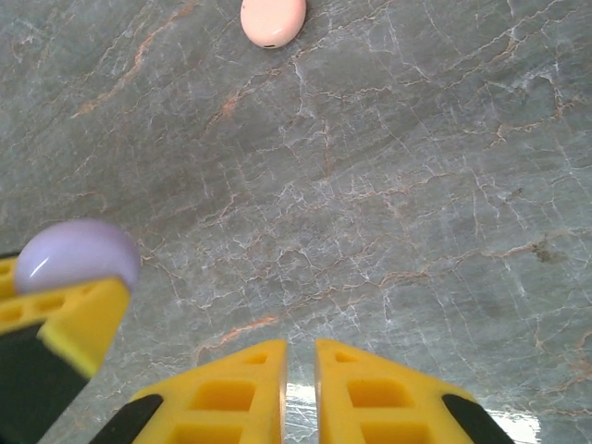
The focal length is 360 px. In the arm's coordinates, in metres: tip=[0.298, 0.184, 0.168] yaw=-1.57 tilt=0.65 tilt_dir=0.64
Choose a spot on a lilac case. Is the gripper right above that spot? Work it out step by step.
Lilac case: pixel (77, 256)
Going straight down, the gripper lands at: (399, 284)
Gap right in the image ≈ -0.111 m
Gap up in the image ≈ 0.022 m
Image right, in the arm's axes = (cos(yaw), sin(yaw)) = (cos(-1.57), sin(-1.57)) = (0.001, -1.000)
Image up, in the arm's axes = (-sin(yaw), cos(yaw)) = (1.000, 0.001)
Move = gap right × image right + gap up × image up = -0.111 × (0.001, -1.000) + 0.022 × (1.000, 0.001) = (0.022, 0.111) m
New position = tip + move = (0.298, 0.184) + (0.022, 0.111) = (0.320, 0.295) m
Length of the move = √(0.022² + 0.111²) = 0.113 m
Lined up (within 0.02 m)? 0.113 ≥ 0.02, so no
